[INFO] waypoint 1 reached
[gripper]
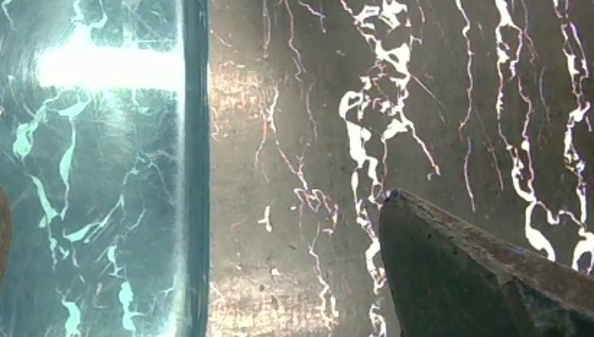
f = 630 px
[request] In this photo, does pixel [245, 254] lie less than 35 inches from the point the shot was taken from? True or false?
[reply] true
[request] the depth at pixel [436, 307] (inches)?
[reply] 4.8 inches
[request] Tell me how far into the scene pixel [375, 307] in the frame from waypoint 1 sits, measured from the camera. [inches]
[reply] 17.5 inches
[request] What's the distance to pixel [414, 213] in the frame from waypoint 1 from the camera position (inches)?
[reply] 5.3 inches
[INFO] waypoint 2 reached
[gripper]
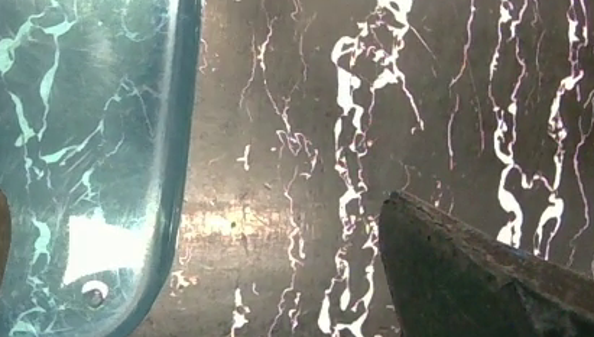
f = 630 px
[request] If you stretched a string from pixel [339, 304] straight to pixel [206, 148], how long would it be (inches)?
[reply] 5.9 inches
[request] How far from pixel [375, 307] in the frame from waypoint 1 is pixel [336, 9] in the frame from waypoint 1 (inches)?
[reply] 8.1 inches
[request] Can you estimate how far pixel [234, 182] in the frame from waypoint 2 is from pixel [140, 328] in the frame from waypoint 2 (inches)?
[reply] 4.3 inches
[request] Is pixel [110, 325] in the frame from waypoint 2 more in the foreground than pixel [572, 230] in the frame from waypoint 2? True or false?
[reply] true
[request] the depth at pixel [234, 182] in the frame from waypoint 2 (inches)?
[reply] 16.0 inches
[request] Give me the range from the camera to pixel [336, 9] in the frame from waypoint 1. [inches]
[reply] 17.2 inches
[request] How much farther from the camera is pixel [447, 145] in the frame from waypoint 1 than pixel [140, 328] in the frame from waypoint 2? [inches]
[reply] 3.1 inches
